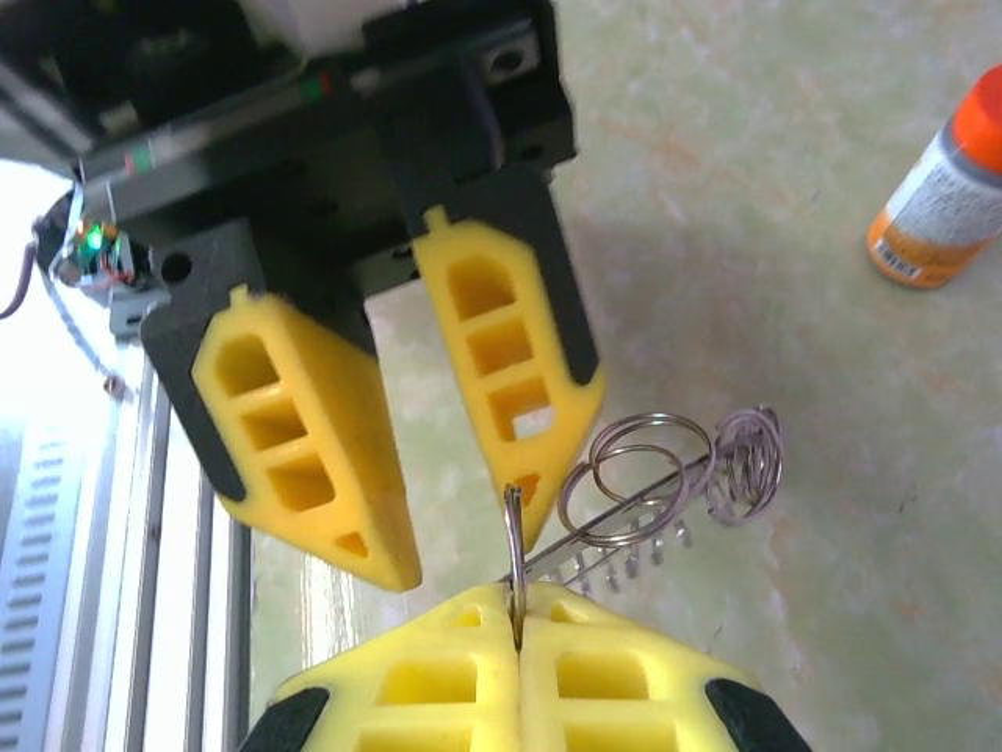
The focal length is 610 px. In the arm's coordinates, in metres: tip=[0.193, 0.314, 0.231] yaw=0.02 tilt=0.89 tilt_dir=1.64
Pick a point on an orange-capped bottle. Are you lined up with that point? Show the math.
Orange-capped bottle: pixel (941, 218)
Going straight down, the gripper lands at: (548, 655)
Error right in the image ≈ 0.204 m
Error up in the image ≈ 0.188 m
Image right, in the arm's axes = (cos(yaw), sin(yaw)) = (cos(0.02), sin(0.02)) = (1.000, 0.020)
Image up, in the arm's axes = (-sin(yaw), cos(yaw)) = (-0.020, 1.000)
Move = error right × image right + error up × image up = 0.204 × (1.000, 0.020) + 0.188 × (-0.020, 1.000) = (0.200, 0.192) m
Goal = tip + move = (0.193, 0.314) + (0.200, 0.192) = (0.393, 0.506) m
Distance to move = √(0.200² + 0.192²) = 0.277 m
Lined up (within 0.02 m)? 0.277 ≥ 0.02, so no
